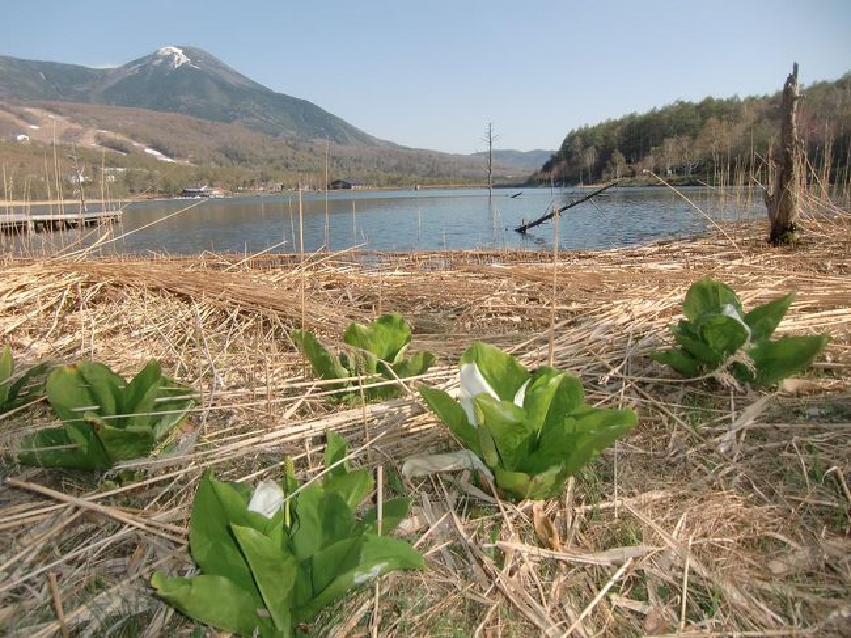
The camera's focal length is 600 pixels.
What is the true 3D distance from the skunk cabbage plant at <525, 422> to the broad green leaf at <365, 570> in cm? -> It's about 41.1 cm.
